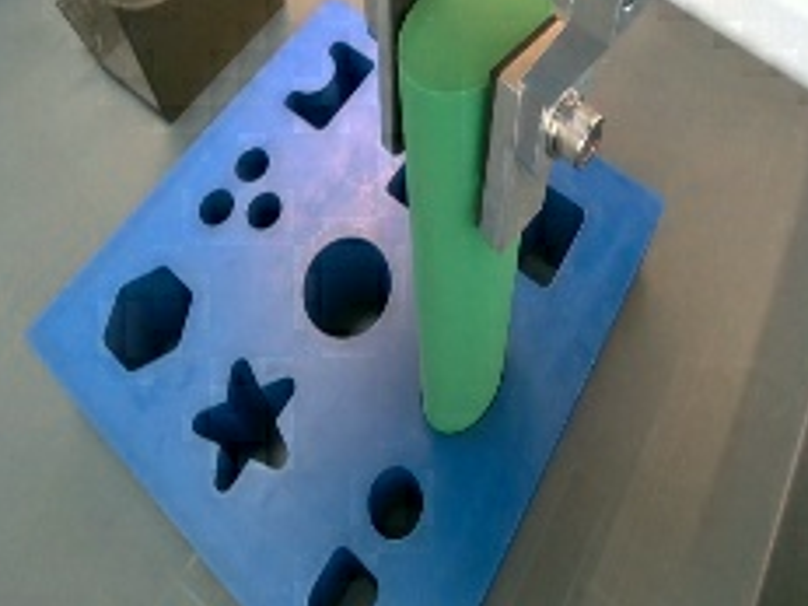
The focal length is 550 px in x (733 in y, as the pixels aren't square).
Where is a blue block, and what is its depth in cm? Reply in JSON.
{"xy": [302, 464], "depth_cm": 22.9}
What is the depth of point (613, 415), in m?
0.282
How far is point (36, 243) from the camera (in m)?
0.346
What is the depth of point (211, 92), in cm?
39.4
